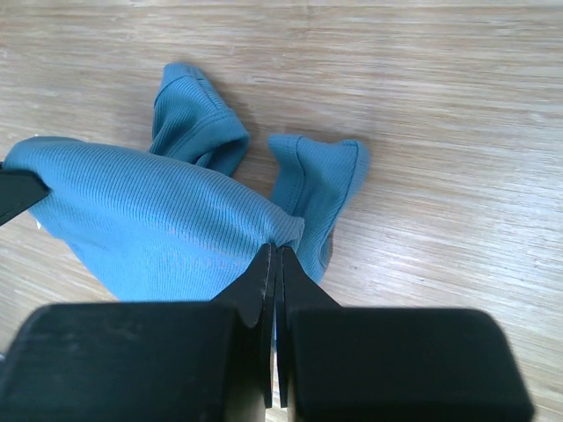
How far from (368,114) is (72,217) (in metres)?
0.17

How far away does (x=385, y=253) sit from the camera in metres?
0.21

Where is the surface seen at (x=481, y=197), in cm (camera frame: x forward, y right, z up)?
(18.4, 10.7, 0.7)

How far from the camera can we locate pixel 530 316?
190 millimetres

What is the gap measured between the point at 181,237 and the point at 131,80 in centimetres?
16.3

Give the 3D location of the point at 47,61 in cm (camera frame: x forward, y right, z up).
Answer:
(28.1, -19.4, 12.3)

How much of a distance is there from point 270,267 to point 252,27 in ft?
0.53

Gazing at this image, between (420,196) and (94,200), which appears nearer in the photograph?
(94,200)

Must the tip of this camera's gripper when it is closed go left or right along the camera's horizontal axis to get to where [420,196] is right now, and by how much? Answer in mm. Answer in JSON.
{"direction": "right", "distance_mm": 82}

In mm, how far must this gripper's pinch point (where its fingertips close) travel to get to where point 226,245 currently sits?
22

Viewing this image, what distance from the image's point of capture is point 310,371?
3.1cm

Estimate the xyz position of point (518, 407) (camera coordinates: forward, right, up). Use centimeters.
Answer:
(2.9, 2.0, -1.7)

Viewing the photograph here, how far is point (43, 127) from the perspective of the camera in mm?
306

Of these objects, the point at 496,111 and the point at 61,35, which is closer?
the point at 496,111

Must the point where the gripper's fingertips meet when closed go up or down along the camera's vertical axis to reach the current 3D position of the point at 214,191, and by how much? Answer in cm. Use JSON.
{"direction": "up", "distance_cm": 2.7}

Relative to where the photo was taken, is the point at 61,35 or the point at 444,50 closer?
the point at 444,50

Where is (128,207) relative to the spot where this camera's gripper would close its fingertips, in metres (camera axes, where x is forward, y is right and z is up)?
(0.006, -0.067, 0.020)

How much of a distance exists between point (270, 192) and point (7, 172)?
14.2cm

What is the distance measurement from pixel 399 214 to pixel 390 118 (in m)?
0.06

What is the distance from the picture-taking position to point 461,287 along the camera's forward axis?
201mm

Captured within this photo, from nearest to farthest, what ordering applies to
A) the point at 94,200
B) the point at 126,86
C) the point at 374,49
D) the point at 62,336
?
the point at 62,336 < the point at 94,200 < the point at 374,49 < the point at 126,86

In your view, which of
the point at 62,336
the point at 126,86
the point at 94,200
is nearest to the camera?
the point at 62,336

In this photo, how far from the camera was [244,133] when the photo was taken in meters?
0.22

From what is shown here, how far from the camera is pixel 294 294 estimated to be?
8.8 centimetres

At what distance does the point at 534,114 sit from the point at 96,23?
0.29 meters

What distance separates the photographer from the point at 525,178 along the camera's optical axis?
0.569ft

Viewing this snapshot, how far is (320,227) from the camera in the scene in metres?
0.19
